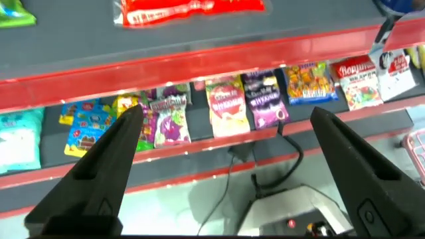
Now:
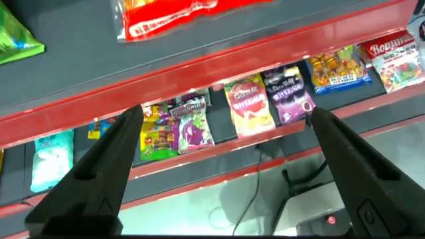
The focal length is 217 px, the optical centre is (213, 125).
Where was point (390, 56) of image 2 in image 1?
[354, 78]
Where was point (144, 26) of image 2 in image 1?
[142, 15]
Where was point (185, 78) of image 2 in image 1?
[176, 69]
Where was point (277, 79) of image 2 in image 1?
[256, 86]
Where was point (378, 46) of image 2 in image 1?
[346, 67]
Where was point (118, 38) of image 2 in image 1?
[115, 22]
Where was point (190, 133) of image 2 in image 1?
[167, 128]
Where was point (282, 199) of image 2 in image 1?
[249, 201]
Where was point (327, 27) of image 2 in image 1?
[304, 42]
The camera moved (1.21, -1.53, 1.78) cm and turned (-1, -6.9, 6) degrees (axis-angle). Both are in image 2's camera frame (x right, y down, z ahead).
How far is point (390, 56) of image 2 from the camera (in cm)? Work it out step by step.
Same point in image 1: (354, 78)
Lens distortion: small
Without the rotation = (354, 78) rotated by (1, 6.9, -6) degrees = (389, 52)
Parallax in y = 52 - 56 = -4 px, too small to triangulate
Depth ≈ 61.8 cm
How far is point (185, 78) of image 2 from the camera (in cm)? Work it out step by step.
Same point in image 1: (176, 69)
Lens distortion: small
Without the rotation = (176, 69) rotated by (1, 6.9, -6) degrees = (197, 69)
Parallax in x = 197 - 185 = 12 px
Pixels from centre = 197 - 213 = -16 px
Depth = (focal length * move right - pixels from centre * move ahead) / parallax = (217 * 1.21 - (-16) * 1.78) / 12 = (262.57 - (-28.48)) / 12 = 291.05 / 12 = 24.3 cm
